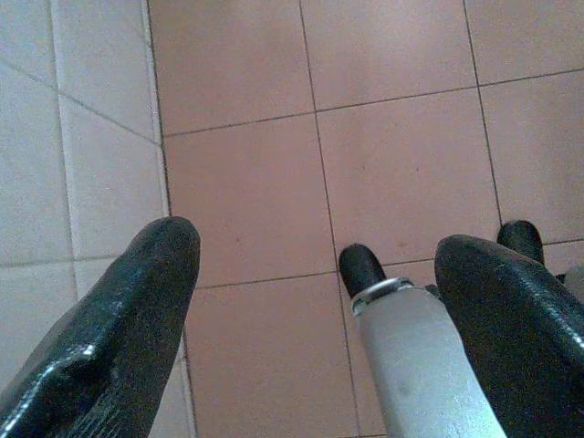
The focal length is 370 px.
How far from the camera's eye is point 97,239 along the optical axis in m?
0.449

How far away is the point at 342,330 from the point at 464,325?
0.609 meters

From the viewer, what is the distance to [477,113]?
65.8 cm

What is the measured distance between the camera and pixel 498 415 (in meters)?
0.076

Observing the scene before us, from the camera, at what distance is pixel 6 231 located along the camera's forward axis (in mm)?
325

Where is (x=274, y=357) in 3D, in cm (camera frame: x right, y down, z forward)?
(-4.0, 25.5, 68.1)

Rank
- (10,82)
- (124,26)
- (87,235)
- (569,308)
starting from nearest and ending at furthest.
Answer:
(569,308)
(10,82)
(87,235)
(124,26)

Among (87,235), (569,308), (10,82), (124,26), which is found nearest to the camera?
(569,308)

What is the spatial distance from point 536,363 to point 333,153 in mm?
635

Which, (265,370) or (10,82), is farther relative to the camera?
(265,370)

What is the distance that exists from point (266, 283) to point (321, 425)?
27.4 cm

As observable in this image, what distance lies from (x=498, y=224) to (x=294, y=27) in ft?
1.695

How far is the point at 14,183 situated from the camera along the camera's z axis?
34.2 cm

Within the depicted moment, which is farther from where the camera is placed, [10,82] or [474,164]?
[474,164]

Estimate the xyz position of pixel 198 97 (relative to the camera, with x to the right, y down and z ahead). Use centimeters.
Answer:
(-18.7, -23.2, 71.3)

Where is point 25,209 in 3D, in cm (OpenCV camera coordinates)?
(-25.7, -0.8, 35.0)

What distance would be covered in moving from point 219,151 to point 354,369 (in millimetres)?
470

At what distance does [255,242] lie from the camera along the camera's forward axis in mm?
693

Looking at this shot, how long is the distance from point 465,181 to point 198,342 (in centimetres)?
56.7

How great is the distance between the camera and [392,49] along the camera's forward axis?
67.9cm

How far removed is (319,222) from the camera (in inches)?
26.78

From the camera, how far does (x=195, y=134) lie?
2.332 ft

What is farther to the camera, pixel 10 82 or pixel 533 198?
pixel 533 198
